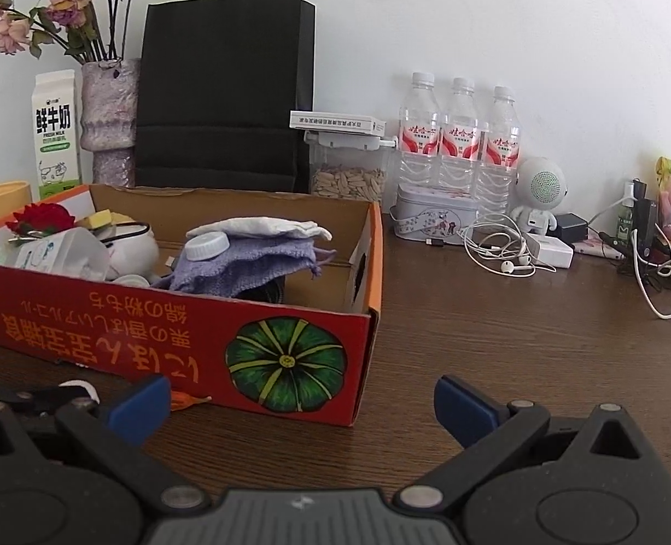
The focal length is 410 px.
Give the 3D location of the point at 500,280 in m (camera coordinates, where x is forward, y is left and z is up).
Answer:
(0.421, -0.182, -0.008)

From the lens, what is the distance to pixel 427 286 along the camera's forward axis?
0.39 meters

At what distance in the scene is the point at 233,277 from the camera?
8.86 inches

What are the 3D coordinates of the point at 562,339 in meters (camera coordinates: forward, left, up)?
(0.313, -0.199, -0.056)

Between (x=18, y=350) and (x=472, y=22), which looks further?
(x=472, y=22)

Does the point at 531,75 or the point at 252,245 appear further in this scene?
the point at 531,75

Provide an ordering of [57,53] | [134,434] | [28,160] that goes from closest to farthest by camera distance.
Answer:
[134,434] → [57,53] → [28,160]

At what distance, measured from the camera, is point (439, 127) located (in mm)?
557

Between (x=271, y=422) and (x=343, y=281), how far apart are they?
192 mm

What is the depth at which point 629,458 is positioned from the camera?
0.206 feet

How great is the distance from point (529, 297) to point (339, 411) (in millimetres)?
275

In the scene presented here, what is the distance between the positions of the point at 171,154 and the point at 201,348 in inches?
17.62

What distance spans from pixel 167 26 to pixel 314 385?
558mm

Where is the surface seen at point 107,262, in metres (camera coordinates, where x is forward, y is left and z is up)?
(0.247, 0.155, 0.008)

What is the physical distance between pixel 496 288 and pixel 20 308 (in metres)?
0.42

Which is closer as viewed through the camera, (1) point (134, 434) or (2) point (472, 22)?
(1) point (134, 434)

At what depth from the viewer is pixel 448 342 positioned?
0.30m

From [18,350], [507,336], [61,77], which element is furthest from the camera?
[61,77]

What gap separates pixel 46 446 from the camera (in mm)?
66

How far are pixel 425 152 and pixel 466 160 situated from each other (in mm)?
63

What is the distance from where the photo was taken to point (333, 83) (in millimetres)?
587

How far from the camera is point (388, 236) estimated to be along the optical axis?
1.718 feet

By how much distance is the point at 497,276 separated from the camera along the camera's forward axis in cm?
43.3
